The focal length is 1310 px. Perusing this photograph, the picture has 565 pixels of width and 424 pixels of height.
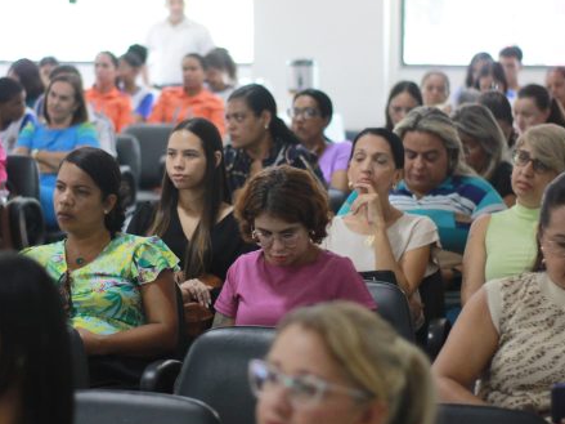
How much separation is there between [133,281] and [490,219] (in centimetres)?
117

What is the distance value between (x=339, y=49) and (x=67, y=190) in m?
7.92

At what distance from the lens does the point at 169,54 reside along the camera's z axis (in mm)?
11500

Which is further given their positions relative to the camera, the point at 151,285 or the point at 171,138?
the point at 171,138

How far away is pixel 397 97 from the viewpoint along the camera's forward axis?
6.98 m

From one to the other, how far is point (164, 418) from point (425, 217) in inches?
78.5

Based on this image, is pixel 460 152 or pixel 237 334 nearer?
pixel 237 334

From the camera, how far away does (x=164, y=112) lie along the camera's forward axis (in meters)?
9.46

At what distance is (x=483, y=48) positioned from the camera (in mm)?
11543

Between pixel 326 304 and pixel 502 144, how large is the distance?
3.57 metres

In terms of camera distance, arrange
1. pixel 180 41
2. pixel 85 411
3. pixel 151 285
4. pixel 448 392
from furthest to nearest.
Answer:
pixel 180 41 > pixel 151 285 > pixel 448 392 > pixel 85 411

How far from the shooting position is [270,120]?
544 cm

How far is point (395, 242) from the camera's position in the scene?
403cm

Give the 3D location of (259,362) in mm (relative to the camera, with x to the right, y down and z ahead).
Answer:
(-30, 193, 1675)

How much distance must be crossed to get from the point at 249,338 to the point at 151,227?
4.98 feet

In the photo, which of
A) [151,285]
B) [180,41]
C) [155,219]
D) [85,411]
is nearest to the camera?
[85,411]

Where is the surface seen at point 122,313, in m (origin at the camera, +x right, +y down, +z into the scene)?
(-0.42, 0.27, 3.39)

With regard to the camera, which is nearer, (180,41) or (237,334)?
(237,334)

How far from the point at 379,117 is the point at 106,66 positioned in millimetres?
2573

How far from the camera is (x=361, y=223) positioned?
4059mm

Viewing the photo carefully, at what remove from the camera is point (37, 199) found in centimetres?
608

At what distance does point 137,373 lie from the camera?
337 cm

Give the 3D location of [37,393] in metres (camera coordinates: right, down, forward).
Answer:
(-0.32, 0.24, 1.71)
